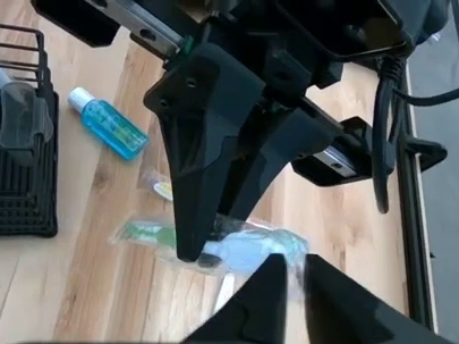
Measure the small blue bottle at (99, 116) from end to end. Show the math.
Real size ≈ 9.4 cm
Edge pixels: (70, 92), (140, 151)
Size in the image = √((140 − 70)² + (151 − 92)²) = 92 px
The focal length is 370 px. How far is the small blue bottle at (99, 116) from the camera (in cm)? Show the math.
Depth = focal length × real size / size in the image = 370 × 9.4 / 92 = 37.8 cm
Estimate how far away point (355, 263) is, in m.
0.468
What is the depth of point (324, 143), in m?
0.171
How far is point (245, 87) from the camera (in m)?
0.142
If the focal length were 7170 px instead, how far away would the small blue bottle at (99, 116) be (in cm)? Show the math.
Depth = focal length × real size / size in the image = 7170 × 9.4 / 92 = 732.6 cm
